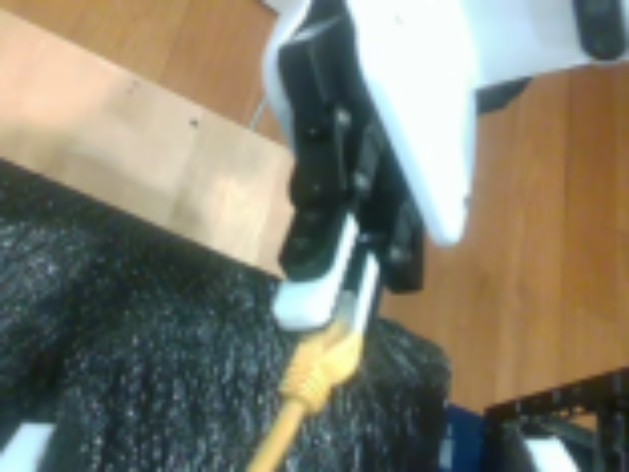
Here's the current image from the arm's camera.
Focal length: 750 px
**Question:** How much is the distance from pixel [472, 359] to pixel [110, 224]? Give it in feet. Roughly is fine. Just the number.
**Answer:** 5

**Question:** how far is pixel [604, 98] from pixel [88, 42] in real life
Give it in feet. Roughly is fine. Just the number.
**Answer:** 5

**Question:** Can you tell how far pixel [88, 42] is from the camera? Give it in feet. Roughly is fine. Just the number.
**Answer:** 5

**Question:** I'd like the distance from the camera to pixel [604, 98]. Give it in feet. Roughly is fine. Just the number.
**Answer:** 8

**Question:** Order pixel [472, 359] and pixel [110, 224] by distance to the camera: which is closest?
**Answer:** pixel [110, 224]

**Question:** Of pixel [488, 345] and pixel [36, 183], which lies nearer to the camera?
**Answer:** pixel [36, 183]

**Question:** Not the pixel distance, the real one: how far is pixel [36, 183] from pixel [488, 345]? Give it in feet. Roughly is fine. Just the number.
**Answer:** 5

